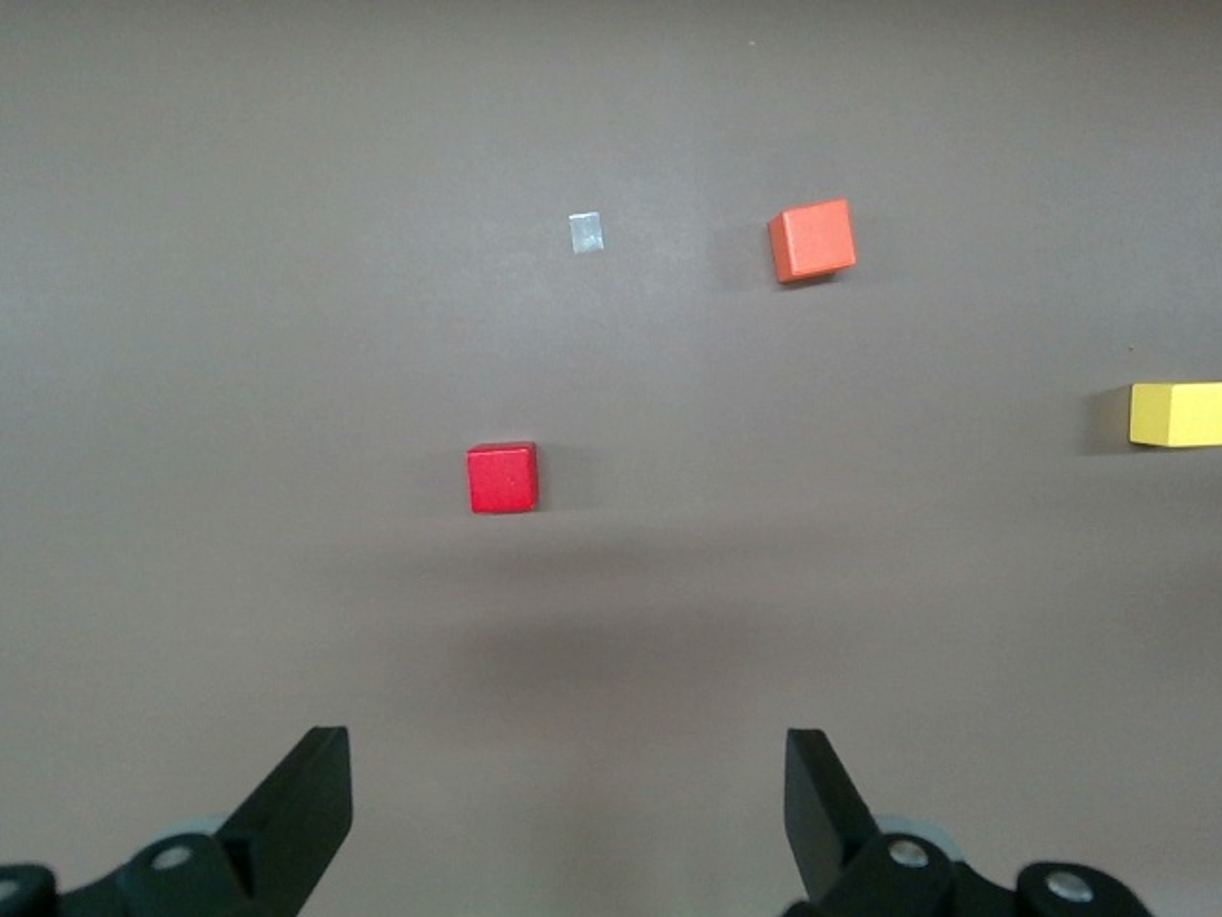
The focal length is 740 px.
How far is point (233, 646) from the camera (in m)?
0.633
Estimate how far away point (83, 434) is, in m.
0.605
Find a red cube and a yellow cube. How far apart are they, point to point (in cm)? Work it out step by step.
Red cube: at (505, 476), depth ≈ 56.8 cm
Yellow cube: at (1175, 415), depth ≈ 57.8 cm
Difference across the image ≈ 52.8 cm
Depth difference = 57.8 - 56.8 = 1.0 cm
Straight-line distance = √(difference across the image² + depth difference²) = √(52.8² + 1.0²) = 52.8 cm
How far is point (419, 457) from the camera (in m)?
0.614
